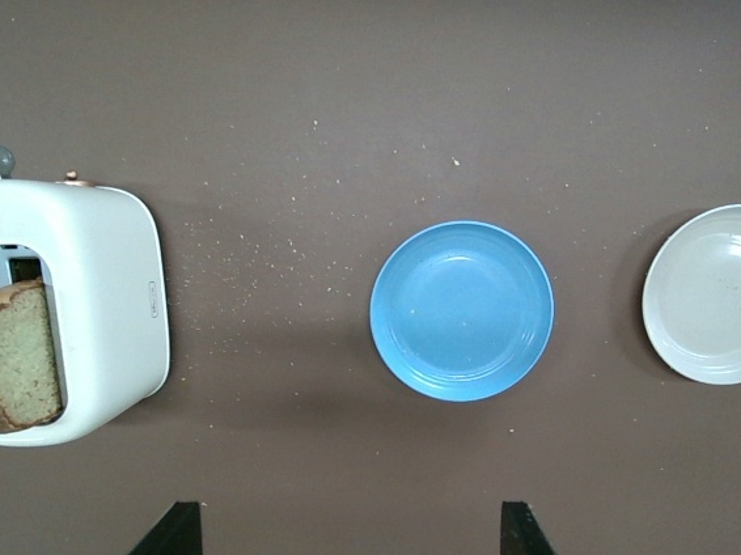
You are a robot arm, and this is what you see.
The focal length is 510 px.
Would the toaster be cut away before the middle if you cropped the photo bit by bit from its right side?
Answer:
no
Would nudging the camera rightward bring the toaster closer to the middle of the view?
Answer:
no
